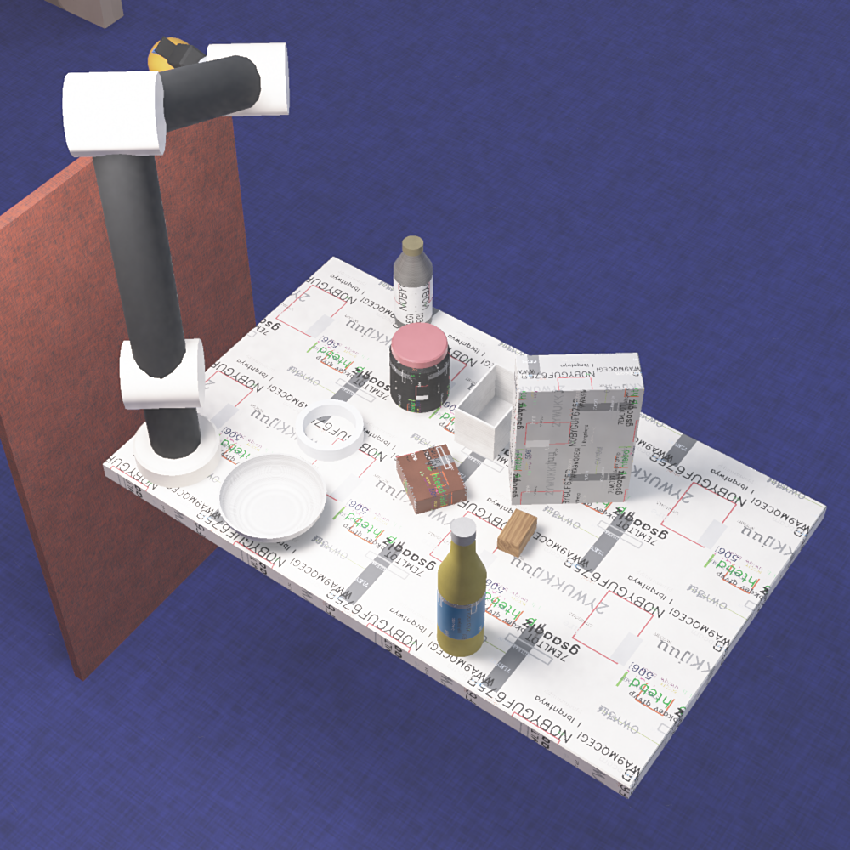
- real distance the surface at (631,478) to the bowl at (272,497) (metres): 0.5
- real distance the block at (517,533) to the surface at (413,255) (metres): 0.4
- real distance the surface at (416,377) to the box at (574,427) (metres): 0.3
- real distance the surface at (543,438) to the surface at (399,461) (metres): 0.2
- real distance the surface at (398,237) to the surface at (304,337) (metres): 1.3
